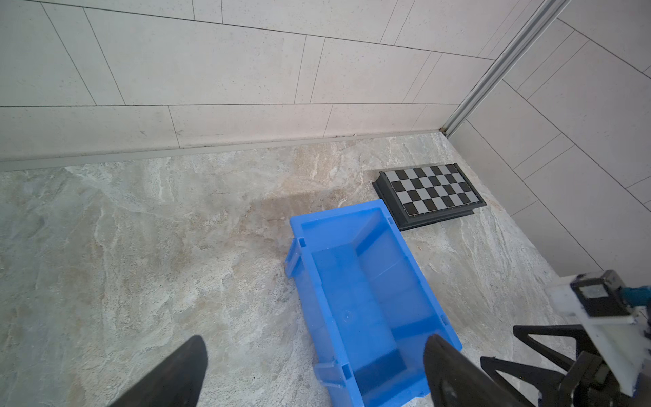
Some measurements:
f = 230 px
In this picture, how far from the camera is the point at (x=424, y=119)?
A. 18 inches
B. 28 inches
B.
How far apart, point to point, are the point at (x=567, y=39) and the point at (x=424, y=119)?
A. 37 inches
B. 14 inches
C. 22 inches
B.
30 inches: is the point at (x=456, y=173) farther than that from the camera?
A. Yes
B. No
B.
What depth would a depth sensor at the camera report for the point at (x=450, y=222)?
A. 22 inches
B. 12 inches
A.
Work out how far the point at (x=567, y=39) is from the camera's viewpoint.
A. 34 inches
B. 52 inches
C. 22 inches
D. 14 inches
C.
